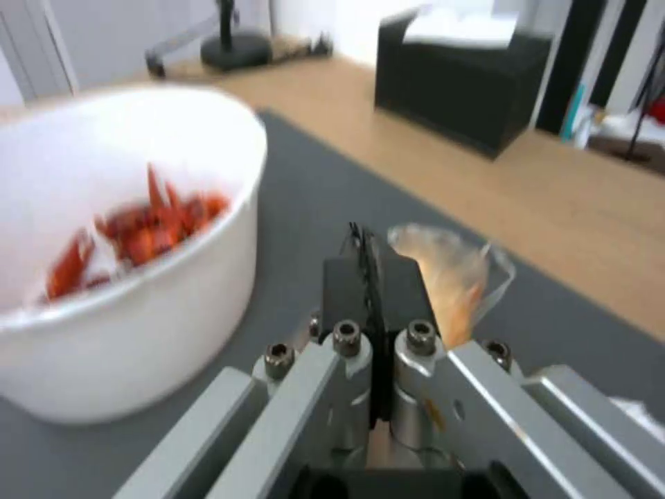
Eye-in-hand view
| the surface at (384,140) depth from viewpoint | 467 millimetres |
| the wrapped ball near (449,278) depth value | 214 millimetres |
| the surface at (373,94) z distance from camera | 571 millimetres |
